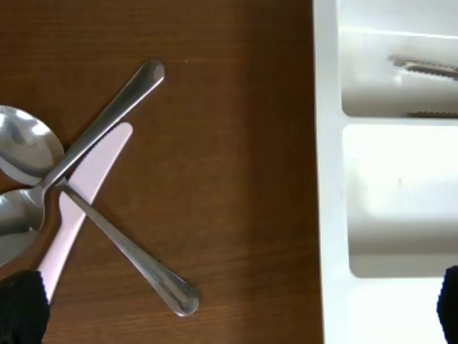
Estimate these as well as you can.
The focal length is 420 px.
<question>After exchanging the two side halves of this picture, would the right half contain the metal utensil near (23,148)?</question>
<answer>yes</answer>
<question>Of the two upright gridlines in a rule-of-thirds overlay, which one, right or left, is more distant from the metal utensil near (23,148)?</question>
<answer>right</answer>
